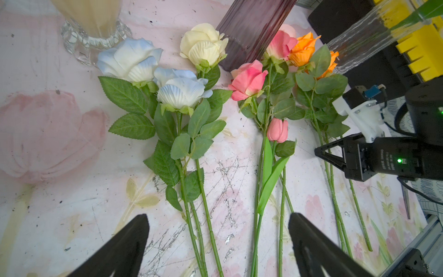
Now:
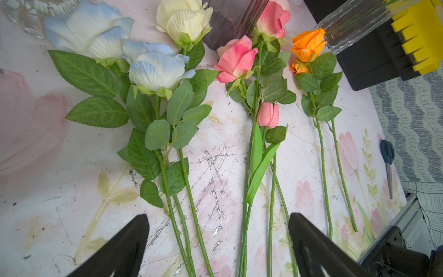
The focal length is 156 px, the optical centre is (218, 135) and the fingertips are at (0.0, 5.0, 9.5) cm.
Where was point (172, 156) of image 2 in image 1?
[189, 165]
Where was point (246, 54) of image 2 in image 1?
[257, 75]
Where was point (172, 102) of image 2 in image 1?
[193, 118]
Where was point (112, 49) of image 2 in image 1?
[145, 74]
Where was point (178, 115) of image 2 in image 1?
[197, 129]
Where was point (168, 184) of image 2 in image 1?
[185, 191]
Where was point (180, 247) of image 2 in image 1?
[195, 251]
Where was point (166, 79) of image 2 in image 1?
[189, 99]
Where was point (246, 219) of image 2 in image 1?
[256, 229]
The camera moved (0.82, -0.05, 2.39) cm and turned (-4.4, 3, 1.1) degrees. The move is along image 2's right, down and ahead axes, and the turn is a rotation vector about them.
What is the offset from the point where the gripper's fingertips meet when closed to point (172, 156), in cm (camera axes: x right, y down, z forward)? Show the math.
Match in image 1: (189, 165)
Lens distortion: small
With the camera's turn undone = (189, 165) rotated by (4.4, -3, -1.1) degrees = (181, 154)
Parallax in x = 181 - 172 = 9 px, too small to triangulate
Estimated depth ≈ 22.3 cm
Right of the camera ≈ -6.7 cm
Down from the camera ≈ 2.8 cm
Offset = (right, down, depth) - fingertips = (-6.7, 2.8, 22.3) - (0.0, 5.0, 9.5) = (-6.7, -2.2, 12.8) cm
If I closed now, would that point be between the fingertips? no
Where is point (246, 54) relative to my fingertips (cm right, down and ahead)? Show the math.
Match in image 1: (257, 75)
Lens distortion: small
With the camera's turn undone = (257, 75) rotated by (4.4, -3, -1.1) degrees = (248, 61)
Parallax in y = 61 - 54 = 7 px, too small to triangulate
Estimated depth ≈ 24.3 cm
Right of the camera ≈ 4.4 cm
Down from the camera ≈ -11.8 cm
Offset = (right, down, depth) - fingertips = (4.4, -11.8, 24.3) - (0.0, 5.0, 9.5) = (4.4, -16.8, 14.8) cm
If I closed now, would that point be between the fingertips? no
